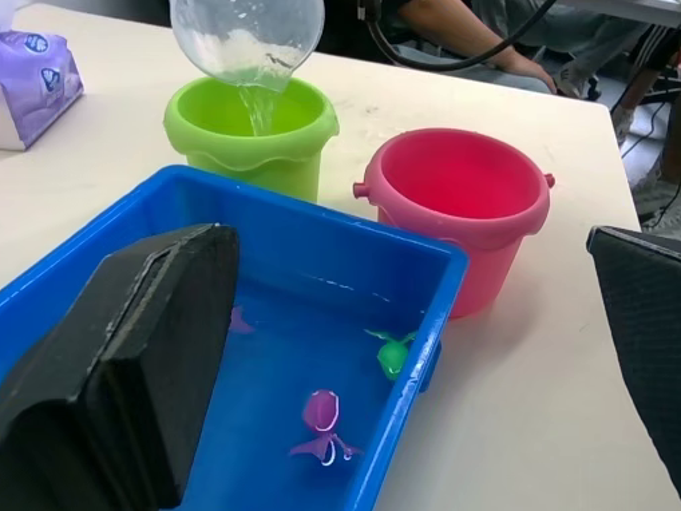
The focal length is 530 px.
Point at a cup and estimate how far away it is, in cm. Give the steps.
Position in the image: (246, 10)
Endpoints: (171, 20), (323, 20)
Size in the image = 323 - 171 = 152 px
True size ≈ 9.3 cm
Distance from the camera = focal length · true size / size in the image = 530 · 9.3 / 152 = 32.4 cm
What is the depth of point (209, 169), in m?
0.338
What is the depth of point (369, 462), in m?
0.193
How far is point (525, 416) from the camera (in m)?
0.300
